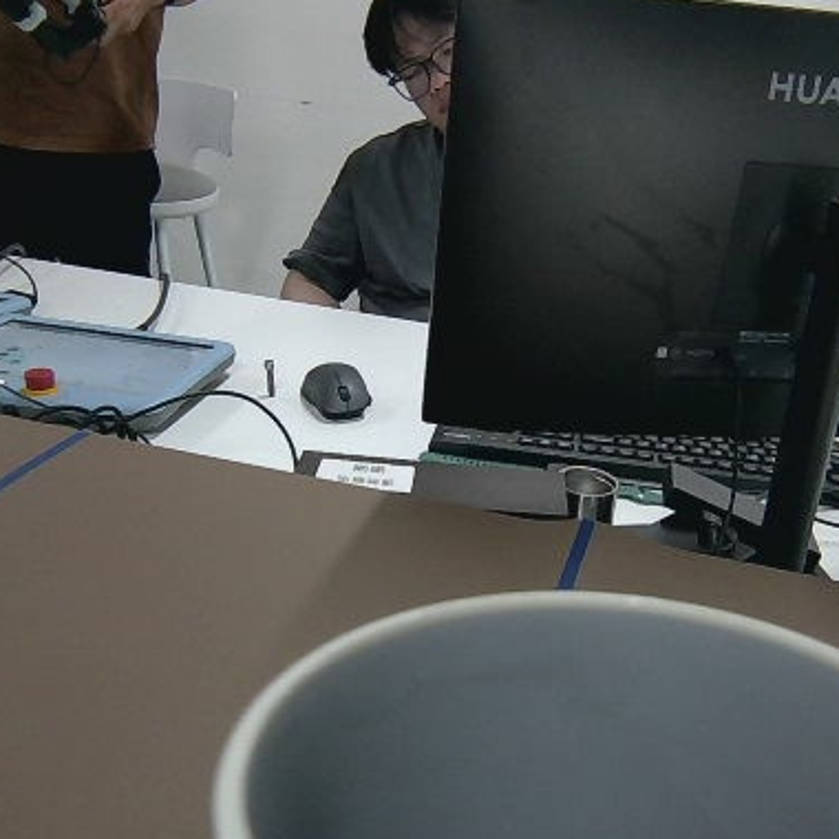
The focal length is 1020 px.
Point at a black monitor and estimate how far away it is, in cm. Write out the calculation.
Position in the image: (654, 151)
Endpoints: (777, 433), (819, 11)
Apparent span = sqrt((819 - 777)^2 + (433 - 11)^2) = 424 px
Actual span ≈ 31.2 cm
Distance = focal length * actual span / apparent span = 1020 * 31.2 / 424 = 75.1 cm
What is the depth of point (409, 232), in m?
1.58
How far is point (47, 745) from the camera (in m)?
0.49
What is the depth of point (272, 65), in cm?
258.0
